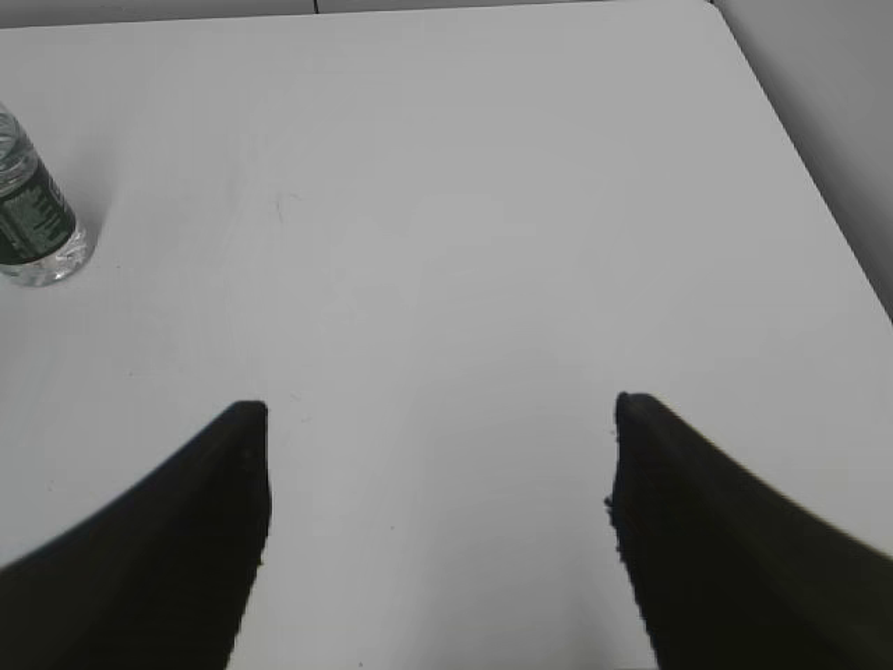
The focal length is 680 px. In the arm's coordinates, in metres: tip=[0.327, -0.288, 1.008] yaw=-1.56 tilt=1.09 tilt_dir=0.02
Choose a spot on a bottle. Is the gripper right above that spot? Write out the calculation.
Bottle: pixel (35, 215)
Spot straight below the gripper: below the image
Gap right in the image ≈ -0.234 m
Gap up in the image ≈ 0.242 m
Image right, in the arm's axes = (cos(yaw), sin(yaw)) = (cos(-1.56), sin(-1.56)) = (0.011, -1.000)
Image up, in the arm's axes = (-sin(yaw), cos(yaw)) = (1.000, 0.011)
Move = gap right × image right + gap up × image up = -0.234 × (0.011, -1.000) + 0.242 × (1.000, 0.011) = (0.239, 0.237) m
Goal = tip + move = (0.327, -0.288) + (0.239, 0.237) = (0.566, -0.051) m
Length of the move = √(0.239² + 0.237²) = 0.337 m
Lined up (within 0.02 m)? 0.337 ≥ 0.02, so no
